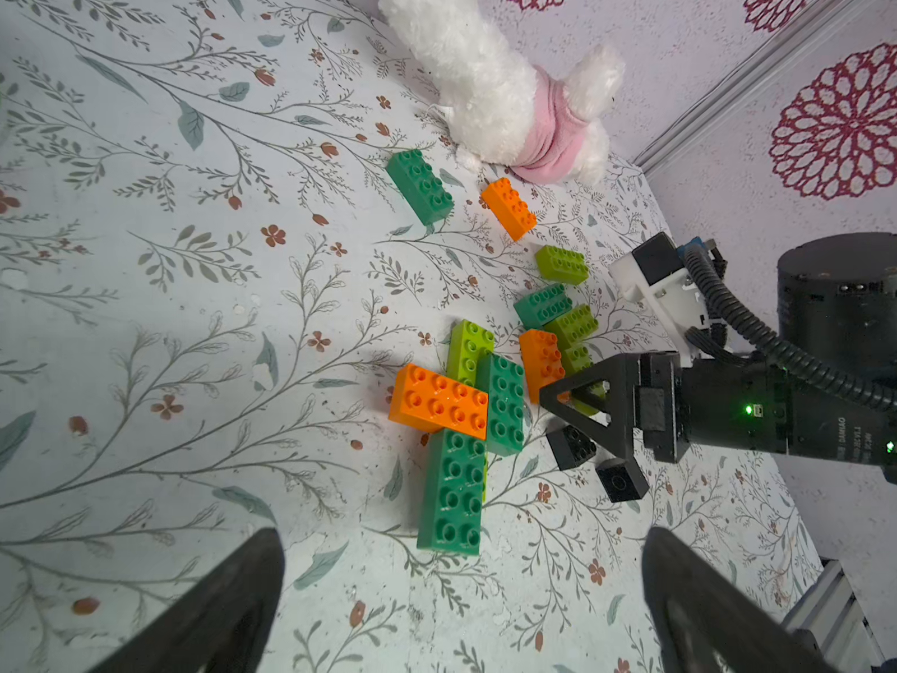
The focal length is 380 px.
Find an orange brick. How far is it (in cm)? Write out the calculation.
Location: (439, 402)
Endpoints: (393, 389), (487, 420)
Size in the image = sqrt((487 - 393)^2 + (420 - 389)^2) = 99 px
Real size: about 6.7 cm
Depth = focal length * real size / size in the image = 380 * 6.7 / 99 = 25.7 cm
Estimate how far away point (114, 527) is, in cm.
16.7
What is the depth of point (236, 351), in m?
0.223
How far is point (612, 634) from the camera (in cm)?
29.0
